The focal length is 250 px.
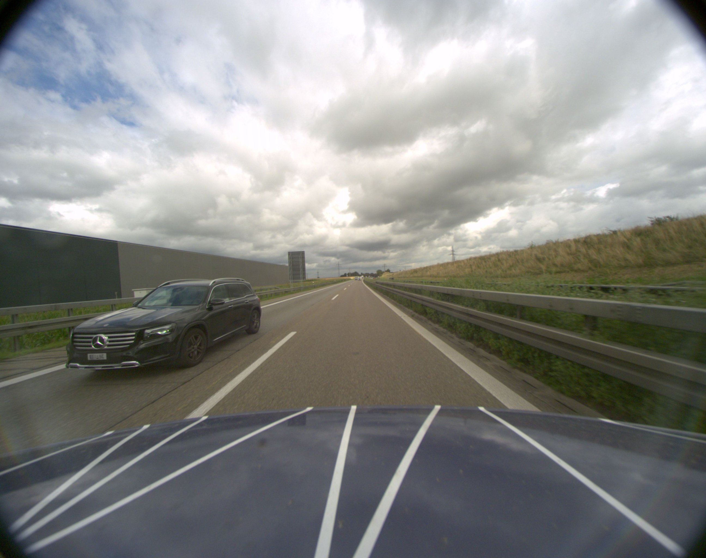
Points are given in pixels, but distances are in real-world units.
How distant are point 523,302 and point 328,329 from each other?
5.64 meters

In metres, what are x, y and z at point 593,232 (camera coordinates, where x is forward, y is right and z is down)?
(30.91, 29.82, -6.15)

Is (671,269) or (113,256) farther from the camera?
(113,256)

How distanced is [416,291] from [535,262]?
30809mm

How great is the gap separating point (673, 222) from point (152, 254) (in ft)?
316

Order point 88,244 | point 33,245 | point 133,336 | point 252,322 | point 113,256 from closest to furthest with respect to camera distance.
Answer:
1. point 133,336
2. point 252,322
3. point 33,245
4. point 88,244
5. point 113,256

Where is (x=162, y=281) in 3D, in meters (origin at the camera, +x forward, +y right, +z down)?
(72.20, -55.80, -0.19)

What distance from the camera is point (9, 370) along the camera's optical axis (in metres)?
5.35

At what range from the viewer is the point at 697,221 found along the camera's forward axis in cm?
2015

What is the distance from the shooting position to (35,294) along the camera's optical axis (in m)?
43.9

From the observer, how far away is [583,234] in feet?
107

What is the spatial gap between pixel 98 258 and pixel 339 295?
207ft

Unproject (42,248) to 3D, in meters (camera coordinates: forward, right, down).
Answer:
(45.11, -56.84, -6.12)

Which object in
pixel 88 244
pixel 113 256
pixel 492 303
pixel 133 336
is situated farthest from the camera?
pixel 113 256

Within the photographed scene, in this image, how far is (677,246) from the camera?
1916 cm

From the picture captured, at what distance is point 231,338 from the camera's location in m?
6.09

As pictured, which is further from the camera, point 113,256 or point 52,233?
point 113,256

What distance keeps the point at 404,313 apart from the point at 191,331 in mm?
8567

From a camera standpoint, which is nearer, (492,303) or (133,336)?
(133,336)

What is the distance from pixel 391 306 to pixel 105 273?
72.1 meters

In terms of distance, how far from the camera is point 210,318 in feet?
17.3

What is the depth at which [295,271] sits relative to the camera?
163 ft

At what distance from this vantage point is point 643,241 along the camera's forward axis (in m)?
22.6
